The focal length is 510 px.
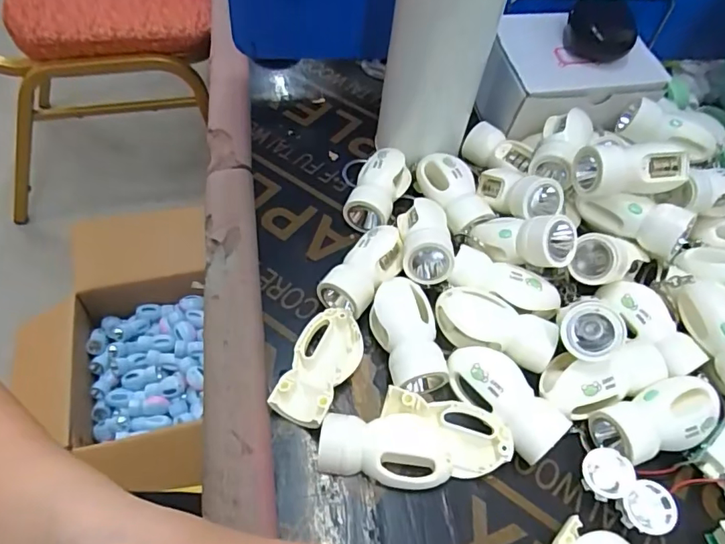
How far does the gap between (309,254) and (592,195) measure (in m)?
0.174

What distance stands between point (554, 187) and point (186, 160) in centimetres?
124.8

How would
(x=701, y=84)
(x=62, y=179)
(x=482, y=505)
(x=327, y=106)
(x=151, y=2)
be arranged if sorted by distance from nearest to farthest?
(x=482, y=505)
(x=327, y=106)
(x=701, y=84)
(x=151, y=2)
(x=62, y=179)

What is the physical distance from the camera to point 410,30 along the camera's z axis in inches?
12.95

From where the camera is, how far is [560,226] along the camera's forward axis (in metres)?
0.287

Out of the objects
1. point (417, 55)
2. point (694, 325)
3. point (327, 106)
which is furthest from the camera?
point (327, 106)

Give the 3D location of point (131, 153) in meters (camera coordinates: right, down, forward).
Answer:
(-0.630, -0.325, 1.396)

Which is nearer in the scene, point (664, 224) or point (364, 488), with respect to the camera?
point (364, 488)

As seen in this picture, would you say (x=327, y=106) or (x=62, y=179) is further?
(x=62, y=179)

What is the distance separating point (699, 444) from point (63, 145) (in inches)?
62.40

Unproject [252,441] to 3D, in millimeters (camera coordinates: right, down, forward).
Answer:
(-54, 83, 250)

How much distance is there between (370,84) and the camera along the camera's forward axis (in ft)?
1.466

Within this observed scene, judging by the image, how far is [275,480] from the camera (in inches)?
9.94

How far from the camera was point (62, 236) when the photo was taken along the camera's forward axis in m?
1.248

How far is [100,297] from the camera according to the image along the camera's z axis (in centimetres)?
93.1

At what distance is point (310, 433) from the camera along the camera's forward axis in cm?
26.4

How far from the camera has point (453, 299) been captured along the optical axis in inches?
11.43

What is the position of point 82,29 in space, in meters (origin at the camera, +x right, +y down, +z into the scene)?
(-0.492, -0.425, 0.898)

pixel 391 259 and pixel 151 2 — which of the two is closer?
pixel 391 259

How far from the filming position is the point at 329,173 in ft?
1.234

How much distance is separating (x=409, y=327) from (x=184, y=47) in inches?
36.02

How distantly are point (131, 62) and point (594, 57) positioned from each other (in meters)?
0.861

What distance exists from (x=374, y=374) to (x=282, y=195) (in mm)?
147
